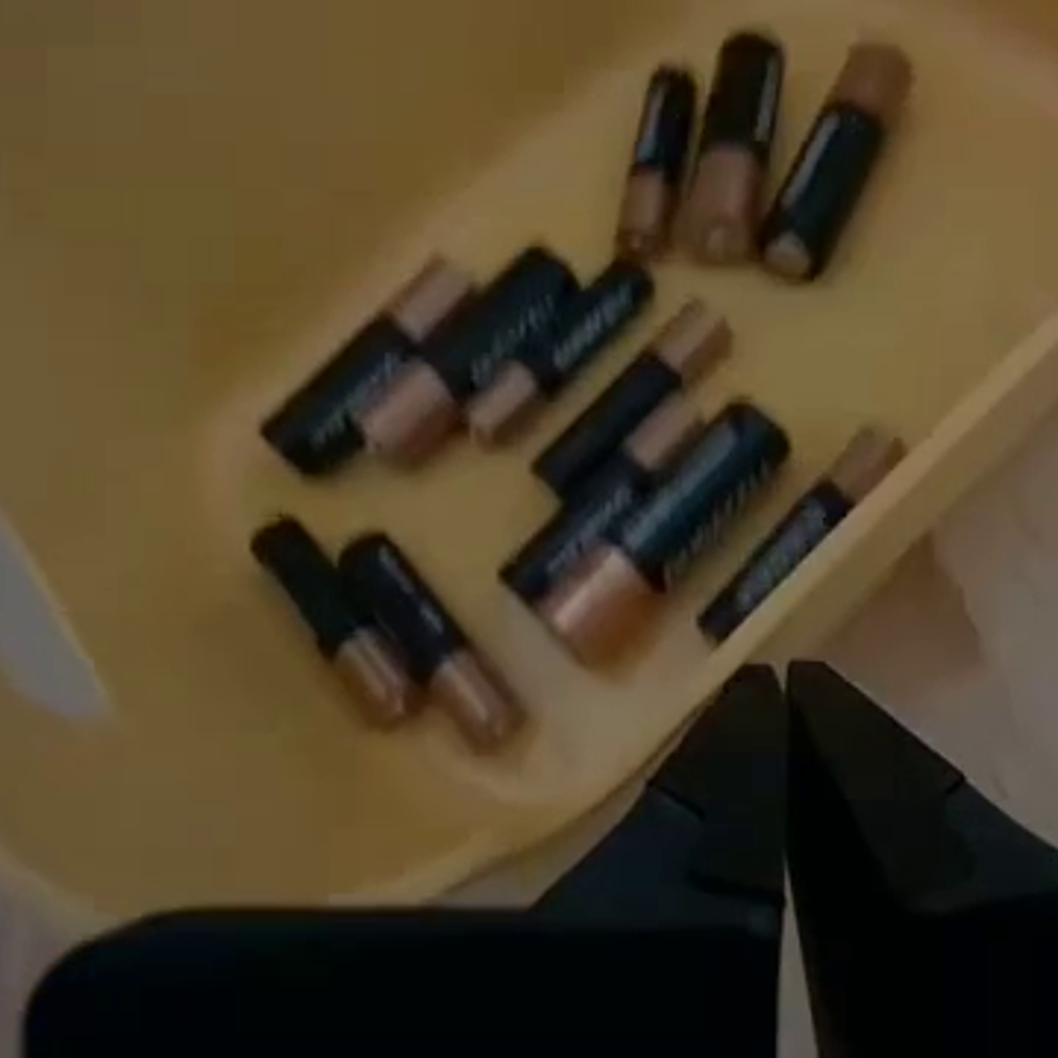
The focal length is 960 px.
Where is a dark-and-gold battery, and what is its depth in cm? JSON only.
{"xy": [830, 171], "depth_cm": 17.4}
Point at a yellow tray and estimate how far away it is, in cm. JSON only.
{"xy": [92, 201], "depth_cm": 15.7}
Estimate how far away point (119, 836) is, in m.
0.117
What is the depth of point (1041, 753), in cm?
14.0
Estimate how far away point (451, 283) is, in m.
0.181
